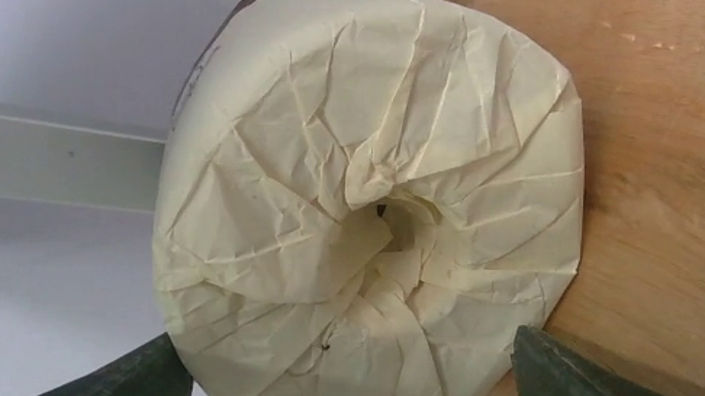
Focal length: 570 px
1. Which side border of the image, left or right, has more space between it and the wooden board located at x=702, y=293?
left
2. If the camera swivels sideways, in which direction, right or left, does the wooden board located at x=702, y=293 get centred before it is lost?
right
